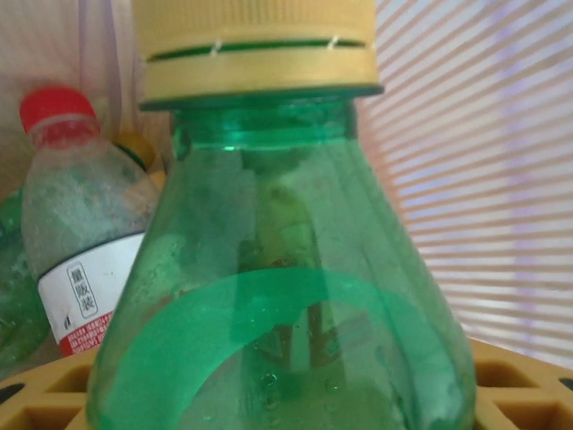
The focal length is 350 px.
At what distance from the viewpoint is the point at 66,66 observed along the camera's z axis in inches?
5.93

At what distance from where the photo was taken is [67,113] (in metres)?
0.153

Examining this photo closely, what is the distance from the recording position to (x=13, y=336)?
15.5 cm

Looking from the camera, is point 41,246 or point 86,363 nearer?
point 86,363

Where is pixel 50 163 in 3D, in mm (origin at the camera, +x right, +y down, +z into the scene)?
(-96, -20, 143)

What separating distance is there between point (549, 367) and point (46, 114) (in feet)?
0.622

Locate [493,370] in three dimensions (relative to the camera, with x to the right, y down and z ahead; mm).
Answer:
(51, 38, 83)

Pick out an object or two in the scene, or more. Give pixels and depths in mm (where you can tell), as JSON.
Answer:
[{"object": "yellow-capped green bottle", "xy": [277, 296]}, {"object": "clear bottle", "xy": [76, 224]}, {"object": "red-capped bottle", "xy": [76, 242], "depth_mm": 136}, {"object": "yellow cap", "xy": [255, 45]}]

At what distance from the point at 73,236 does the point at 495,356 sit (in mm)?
146

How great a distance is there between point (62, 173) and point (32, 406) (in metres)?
0.100

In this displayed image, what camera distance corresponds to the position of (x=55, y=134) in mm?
149

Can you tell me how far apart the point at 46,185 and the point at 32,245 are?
0.079 ft

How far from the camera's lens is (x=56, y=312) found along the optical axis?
0.422 feet

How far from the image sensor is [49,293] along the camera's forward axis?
12.9 centimetres

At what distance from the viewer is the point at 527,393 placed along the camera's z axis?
7.1 centimetres

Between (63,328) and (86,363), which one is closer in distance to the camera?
(86,363)

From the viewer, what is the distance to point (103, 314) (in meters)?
0.128
